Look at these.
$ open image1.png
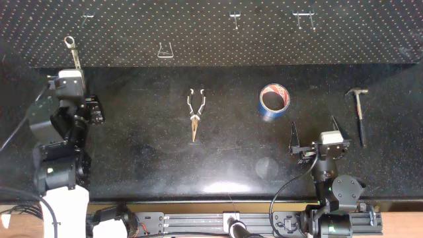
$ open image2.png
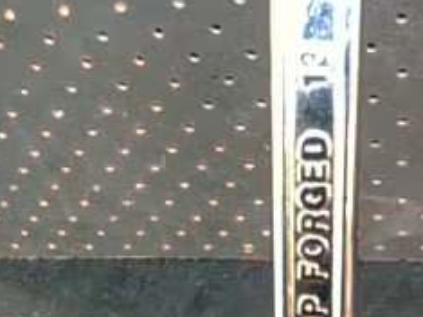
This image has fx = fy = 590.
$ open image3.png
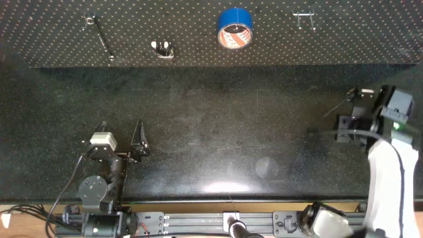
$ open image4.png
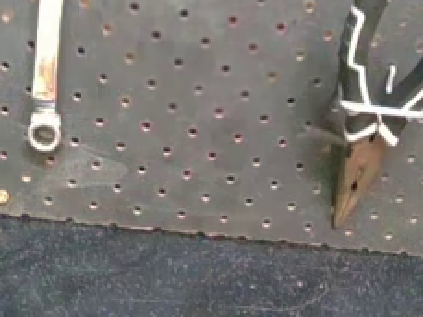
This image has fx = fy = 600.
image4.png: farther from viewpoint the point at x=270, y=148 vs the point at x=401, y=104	the point at x=270, y=148
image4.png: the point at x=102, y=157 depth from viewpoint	359 mm
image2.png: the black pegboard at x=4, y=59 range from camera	311 mm
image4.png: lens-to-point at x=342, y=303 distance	353 mm
